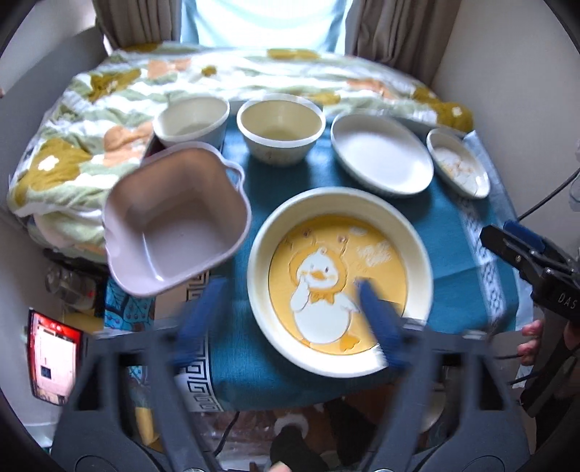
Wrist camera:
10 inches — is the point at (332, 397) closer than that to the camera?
Yes

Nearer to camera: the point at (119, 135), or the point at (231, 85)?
point at (119, 135)

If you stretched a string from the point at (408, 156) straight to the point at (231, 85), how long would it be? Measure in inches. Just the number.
26.8

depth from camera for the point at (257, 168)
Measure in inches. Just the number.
11.6

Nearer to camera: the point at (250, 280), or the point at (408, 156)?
point at (250, 280)

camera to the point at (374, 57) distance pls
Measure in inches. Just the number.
41.9

